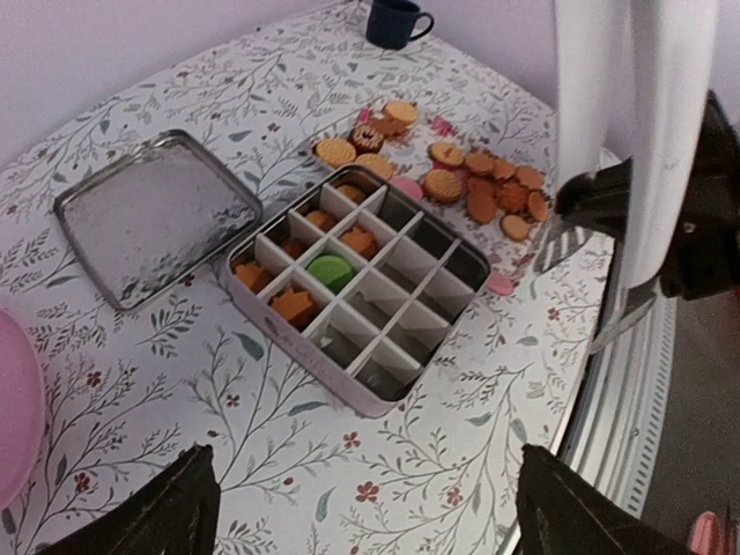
How far is the spot at pixel x=300, y=100 from the spot at pixel x=182, y=261? Answer in centimetres. Number only. 29.6
Point to the green cookie. Not visible? Then just say "none". x=332, y=272
Depth estimate for the cookies at x=486, y=184, please. Answer in centimetres. Number only. Not visible? Then just say "none". 49.0
Any grey divided box in view? Yes
Determine whether the spot at pixel x=597, y=500 or the spot at pixel x=76, y=524 is closer to the camera. spot at pixel x=597, y=500
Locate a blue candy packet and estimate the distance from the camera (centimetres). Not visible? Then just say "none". none
